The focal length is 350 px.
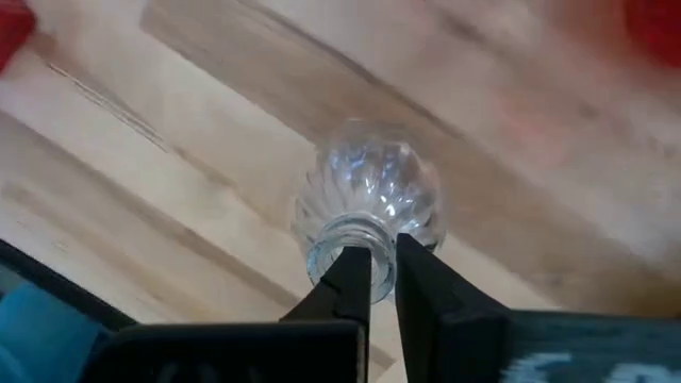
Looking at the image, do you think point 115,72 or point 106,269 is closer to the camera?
point 115,72

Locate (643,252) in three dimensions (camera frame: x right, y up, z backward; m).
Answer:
(0.144, -0.030, -0.166)

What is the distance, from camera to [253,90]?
0.171 meters

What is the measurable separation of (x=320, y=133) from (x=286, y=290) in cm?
10.2

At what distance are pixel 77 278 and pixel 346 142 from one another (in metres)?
0.221

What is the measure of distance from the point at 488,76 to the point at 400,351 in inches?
6.60

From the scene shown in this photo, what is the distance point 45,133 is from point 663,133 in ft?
1.049

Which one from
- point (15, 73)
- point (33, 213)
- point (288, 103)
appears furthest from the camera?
point (33, 213)

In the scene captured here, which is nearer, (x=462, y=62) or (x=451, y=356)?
(x=451, y=356)

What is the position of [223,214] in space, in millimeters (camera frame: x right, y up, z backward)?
(-72, -13, -200)

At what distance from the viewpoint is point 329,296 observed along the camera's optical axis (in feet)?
0.219

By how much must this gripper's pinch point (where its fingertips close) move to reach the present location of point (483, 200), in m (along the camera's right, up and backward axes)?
(0.057, 0.014, -0.062)

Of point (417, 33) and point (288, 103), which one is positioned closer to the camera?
point (417, 33)

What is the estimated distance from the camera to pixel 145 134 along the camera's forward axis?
190 millimetres

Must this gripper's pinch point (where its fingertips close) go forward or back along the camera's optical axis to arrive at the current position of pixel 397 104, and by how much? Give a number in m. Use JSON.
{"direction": "forward", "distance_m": 0.052}

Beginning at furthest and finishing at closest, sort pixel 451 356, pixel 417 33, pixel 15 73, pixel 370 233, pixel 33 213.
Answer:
pixel 33 213, pixel 15 73, pixel 417 33, pixel 370 233, pixel 451 356

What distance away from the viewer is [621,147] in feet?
0.497

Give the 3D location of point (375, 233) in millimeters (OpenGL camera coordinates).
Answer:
(10, -14, -120)

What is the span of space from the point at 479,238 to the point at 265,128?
124mm

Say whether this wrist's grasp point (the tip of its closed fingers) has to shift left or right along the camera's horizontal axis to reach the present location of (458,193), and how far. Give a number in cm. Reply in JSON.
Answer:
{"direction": "right", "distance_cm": 4.5}

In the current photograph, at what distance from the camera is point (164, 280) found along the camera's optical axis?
227 mm

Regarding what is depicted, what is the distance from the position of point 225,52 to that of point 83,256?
0.177 metres

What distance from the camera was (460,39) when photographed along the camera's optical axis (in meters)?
0.147

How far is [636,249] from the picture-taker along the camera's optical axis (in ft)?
0.546

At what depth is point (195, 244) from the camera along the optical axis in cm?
21.2

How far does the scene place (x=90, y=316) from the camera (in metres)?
0.246

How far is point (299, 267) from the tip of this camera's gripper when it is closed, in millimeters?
106
